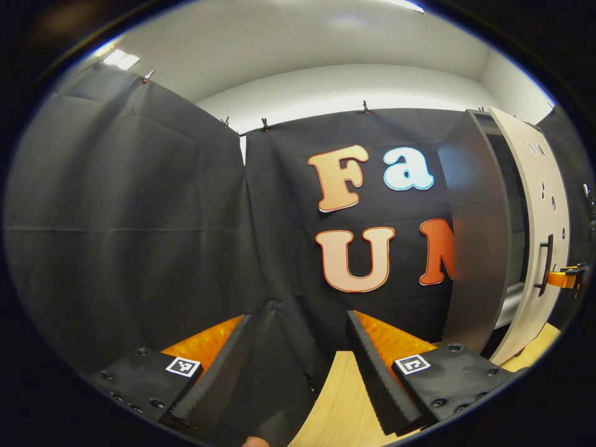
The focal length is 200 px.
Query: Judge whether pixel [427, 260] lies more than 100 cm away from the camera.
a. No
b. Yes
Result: a.
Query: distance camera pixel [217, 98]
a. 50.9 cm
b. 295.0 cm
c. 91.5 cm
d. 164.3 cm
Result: d.
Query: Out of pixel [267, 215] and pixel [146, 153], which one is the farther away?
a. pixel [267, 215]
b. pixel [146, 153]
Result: a.
